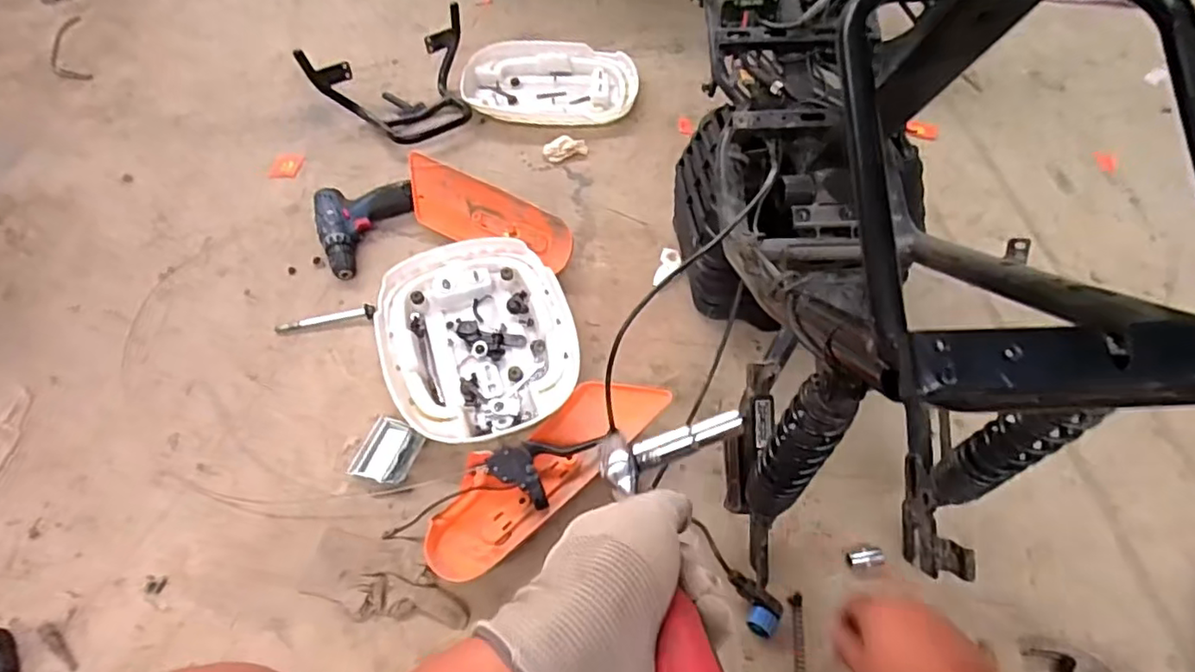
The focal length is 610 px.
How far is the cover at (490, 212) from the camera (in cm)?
103.6
